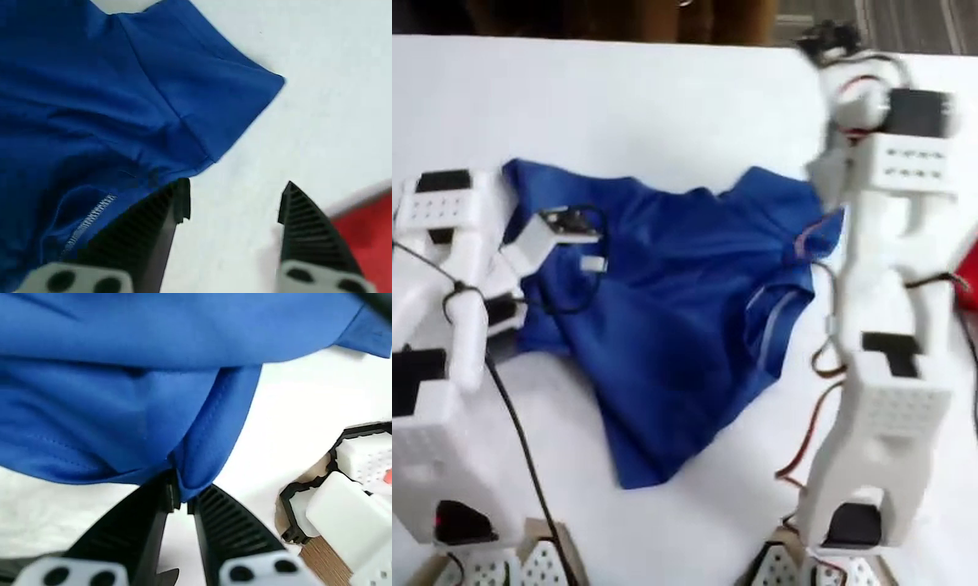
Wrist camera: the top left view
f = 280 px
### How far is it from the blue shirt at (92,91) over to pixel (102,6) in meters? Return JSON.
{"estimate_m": 0.061}

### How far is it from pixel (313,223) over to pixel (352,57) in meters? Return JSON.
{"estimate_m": 0.187}

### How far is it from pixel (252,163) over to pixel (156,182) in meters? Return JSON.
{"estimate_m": 0.081}

